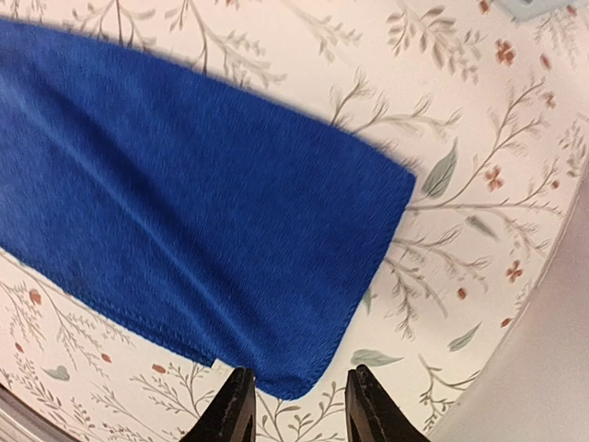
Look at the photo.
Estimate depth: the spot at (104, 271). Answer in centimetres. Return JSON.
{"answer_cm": 14.4}

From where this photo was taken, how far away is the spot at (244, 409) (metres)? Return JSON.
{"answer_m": 0.082}

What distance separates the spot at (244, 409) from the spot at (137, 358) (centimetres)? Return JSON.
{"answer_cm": 11.2}

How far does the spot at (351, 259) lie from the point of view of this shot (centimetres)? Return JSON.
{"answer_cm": 15.1}

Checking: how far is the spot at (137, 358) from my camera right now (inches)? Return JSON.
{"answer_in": 6.2}

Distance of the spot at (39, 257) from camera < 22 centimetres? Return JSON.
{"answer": true}

